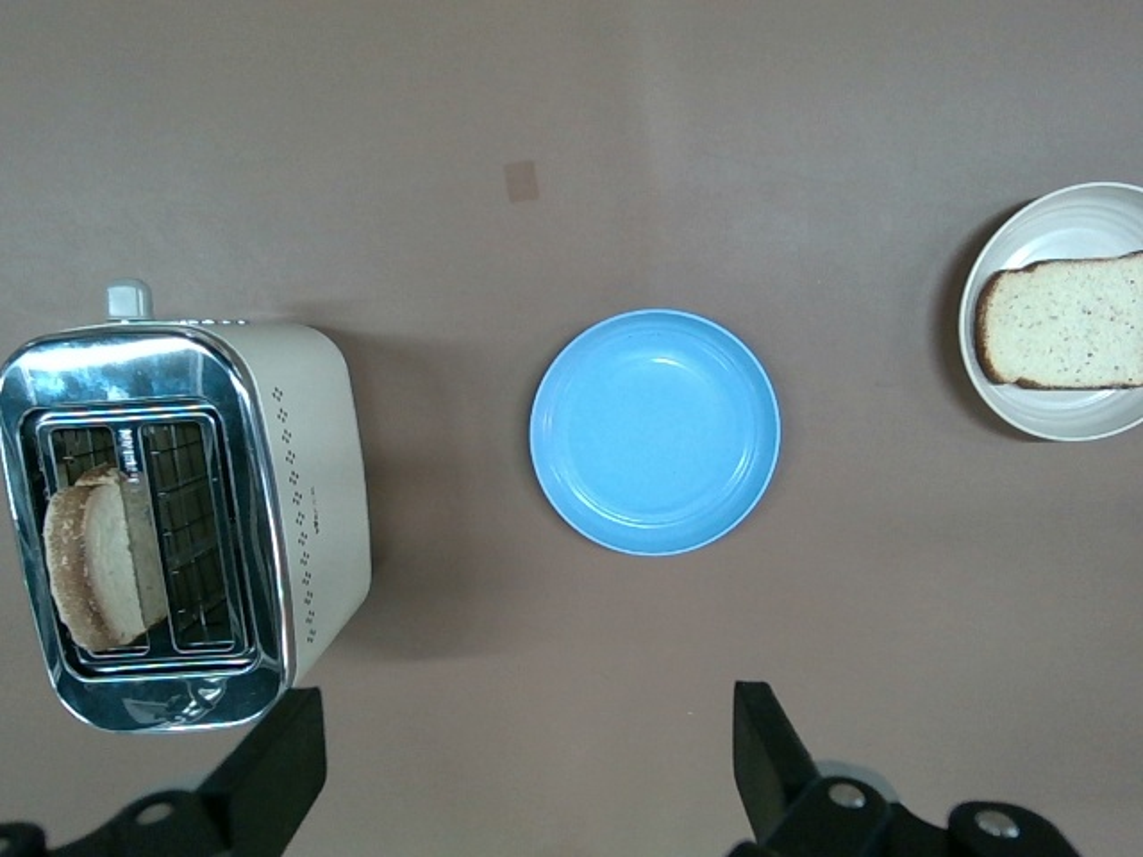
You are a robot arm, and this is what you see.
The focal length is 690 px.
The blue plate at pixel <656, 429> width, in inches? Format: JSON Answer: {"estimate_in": 7.9}
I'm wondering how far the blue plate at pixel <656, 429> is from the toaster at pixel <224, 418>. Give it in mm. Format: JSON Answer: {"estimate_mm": 318}
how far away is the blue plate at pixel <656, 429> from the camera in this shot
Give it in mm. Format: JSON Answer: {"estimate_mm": 567}
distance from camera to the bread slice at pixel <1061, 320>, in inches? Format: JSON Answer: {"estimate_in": 21.3}
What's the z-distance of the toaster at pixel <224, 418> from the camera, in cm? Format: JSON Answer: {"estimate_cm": 39.2}
